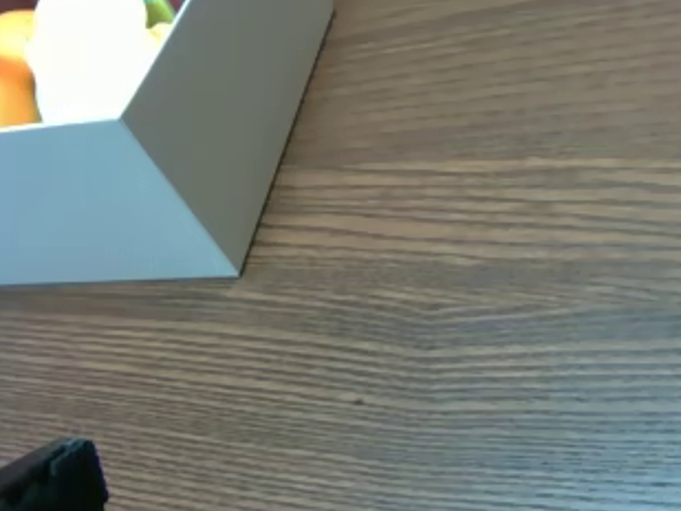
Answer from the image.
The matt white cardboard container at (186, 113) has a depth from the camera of 27.0 cm.
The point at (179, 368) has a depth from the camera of 28.8 cm.
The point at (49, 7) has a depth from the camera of 34.7 cm.
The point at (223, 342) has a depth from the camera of 28.9 cm.
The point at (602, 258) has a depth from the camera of 25.2 cm.
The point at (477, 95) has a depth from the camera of 32.9 cm.
